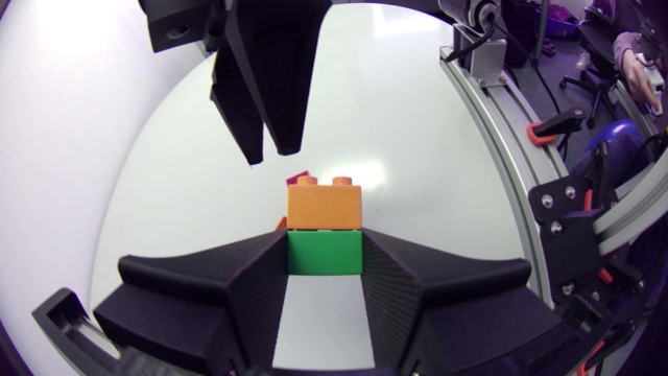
(1) Please tell me the depth of the orange brick at column 325, row 204 as seen from the camera. Measure in inches. No need to be exact.
Solution: 4 inches, roughly.
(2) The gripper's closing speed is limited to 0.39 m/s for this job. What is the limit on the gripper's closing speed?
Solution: 0.39 m/s
(3) Next: the point at column 249, row 140 or the green brick at column 325, row 252, which is closer to the camera?
Solution: Should be the green brick at column 325, row 252.
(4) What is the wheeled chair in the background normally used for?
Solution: Sitting on
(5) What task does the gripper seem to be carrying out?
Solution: It seems to be handling or stacking toy building bricks.
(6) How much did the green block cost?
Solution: Can't tell from the photo
